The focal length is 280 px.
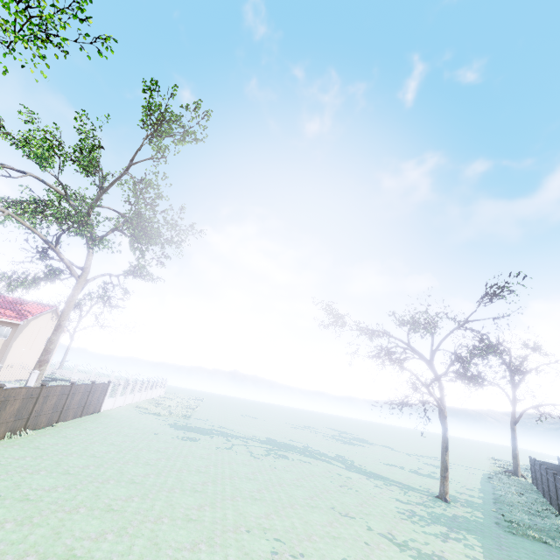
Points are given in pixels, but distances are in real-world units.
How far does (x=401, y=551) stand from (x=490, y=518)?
10.0 meters

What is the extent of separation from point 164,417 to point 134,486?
18743 millimetres

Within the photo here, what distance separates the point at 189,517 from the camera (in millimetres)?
9461

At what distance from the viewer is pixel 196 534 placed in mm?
8562

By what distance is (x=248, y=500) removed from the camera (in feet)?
38.5

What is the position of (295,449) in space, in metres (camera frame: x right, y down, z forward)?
(1.31, 14.44, 23.88)

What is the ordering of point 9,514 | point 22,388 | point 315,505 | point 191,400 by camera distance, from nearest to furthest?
point 9,514 < point 315,505 < point 22,388 < point 191,400

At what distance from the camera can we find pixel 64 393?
17.8 metres

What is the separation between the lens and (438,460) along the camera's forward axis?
33938mm

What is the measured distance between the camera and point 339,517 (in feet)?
38.4

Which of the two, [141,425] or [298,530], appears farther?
[141,425]

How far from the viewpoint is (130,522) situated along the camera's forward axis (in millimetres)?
8516

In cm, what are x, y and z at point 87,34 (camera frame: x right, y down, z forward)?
(-947, -1205, 1374)

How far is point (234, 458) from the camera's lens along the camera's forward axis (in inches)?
696

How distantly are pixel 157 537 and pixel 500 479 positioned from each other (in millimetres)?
35234

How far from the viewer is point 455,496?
18891 mm

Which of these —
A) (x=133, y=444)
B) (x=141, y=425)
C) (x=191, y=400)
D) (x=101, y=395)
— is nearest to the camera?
(x=133, y=444)

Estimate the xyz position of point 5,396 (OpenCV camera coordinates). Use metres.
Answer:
(-12.67, 5.40, 12.94)

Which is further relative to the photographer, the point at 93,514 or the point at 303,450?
the point at 303,450

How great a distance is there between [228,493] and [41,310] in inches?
1532

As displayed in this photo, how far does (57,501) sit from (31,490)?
123 cm

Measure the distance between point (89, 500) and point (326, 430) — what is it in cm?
4083

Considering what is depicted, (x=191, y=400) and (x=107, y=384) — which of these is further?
(x=191, y=400)
